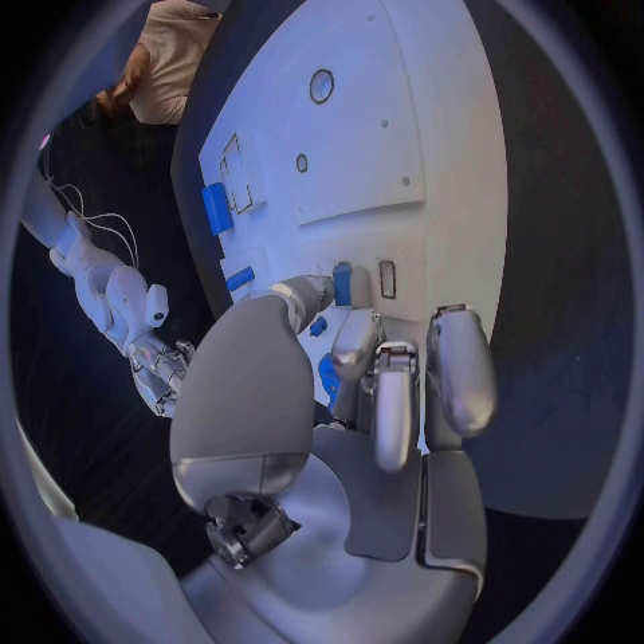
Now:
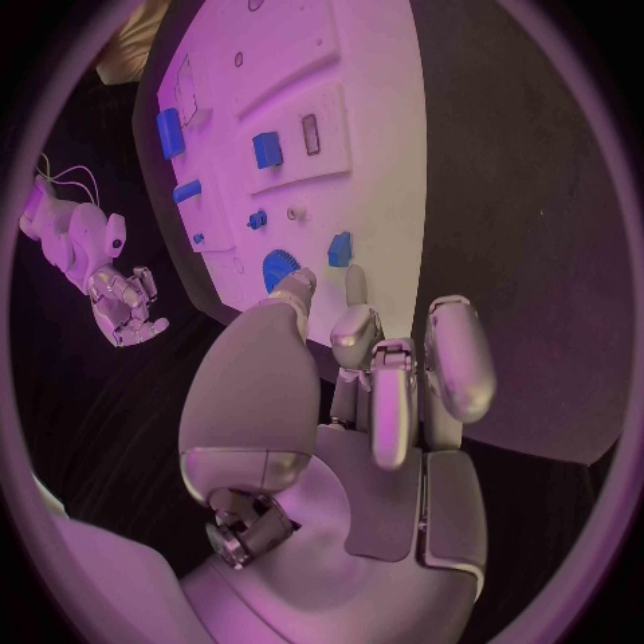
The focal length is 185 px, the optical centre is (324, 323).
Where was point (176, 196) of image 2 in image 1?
[229, 283]
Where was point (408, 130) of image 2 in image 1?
[483, 296]
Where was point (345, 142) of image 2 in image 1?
[422, 297]
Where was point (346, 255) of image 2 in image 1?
hidden
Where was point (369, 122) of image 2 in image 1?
[448, 281]
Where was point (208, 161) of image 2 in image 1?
[262, 252]
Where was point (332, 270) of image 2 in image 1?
hidden
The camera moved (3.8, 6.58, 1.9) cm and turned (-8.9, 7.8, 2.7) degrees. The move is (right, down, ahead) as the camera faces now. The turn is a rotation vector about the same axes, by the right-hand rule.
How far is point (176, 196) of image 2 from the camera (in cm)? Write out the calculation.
In image 1: (229, 283)
Lens distortion: too large to triangulate
Depth by eye ≈ 16.7 cm
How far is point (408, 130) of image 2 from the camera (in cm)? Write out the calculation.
In image 1: (483, 296)
Lens distortion: too large to triangulate
Depth by eye ≈ 8.8 cm
